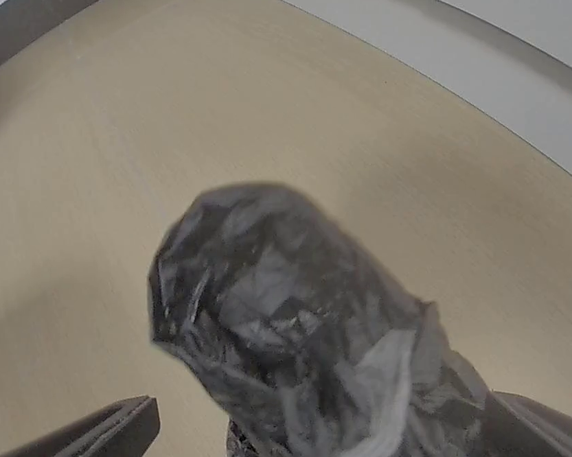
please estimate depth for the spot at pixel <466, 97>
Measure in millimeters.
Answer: 278mm
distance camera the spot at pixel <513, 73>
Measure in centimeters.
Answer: 21.8cm
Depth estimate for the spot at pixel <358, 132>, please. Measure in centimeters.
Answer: 28.5cm
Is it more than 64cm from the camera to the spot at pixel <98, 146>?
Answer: no
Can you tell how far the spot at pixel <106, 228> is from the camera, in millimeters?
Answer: 281mm
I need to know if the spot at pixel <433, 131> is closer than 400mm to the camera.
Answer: yes
